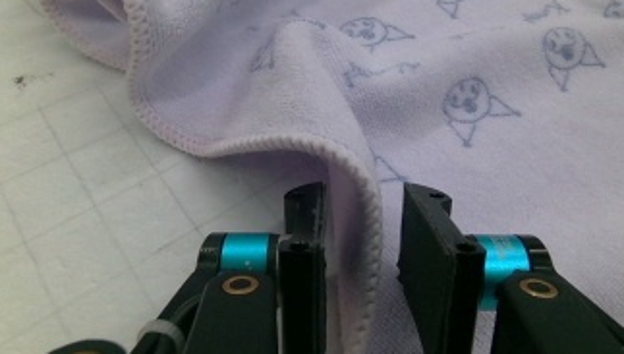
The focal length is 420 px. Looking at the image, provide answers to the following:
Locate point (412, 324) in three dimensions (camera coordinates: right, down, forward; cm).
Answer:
(2.2, 3.3, 9.1)

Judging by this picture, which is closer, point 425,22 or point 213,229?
point 213,229

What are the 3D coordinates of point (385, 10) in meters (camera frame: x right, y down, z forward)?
(0.032, -0.071, 0.183)

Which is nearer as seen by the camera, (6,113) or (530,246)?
(530,246)

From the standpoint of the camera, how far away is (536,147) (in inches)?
5.25

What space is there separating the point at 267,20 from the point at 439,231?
12.7 centimetres

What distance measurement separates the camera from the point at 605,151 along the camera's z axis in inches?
5.30

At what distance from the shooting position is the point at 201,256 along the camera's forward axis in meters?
0.079

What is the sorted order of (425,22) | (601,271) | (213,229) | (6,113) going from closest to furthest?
(601,271) → (213,229) → (6,113) → (425,22)

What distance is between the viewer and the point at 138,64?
0.116 meters

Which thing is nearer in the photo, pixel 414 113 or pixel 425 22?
pixel 414 113

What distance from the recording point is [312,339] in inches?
2.98

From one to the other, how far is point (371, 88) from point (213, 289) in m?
0.093

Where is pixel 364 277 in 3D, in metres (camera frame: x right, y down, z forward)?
(0.011, 0.021, 0.087)

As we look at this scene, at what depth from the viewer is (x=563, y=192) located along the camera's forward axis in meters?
0.120

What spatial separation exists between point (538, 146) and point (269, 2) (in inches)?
4.55

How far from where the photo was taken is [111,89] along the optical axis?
0.151m

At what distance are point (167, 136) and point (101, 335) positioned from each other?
0.208ft

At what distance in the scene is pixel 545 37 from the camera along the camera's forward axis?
168 millimetres

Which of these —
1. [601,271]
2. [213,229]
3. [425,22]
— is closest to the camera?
[601,271]

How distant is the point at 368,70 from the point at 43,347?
0.409ft

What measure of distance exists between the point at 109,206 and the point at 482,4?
0.566 ft

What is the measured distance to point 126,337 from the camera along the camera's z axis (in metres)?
0.101
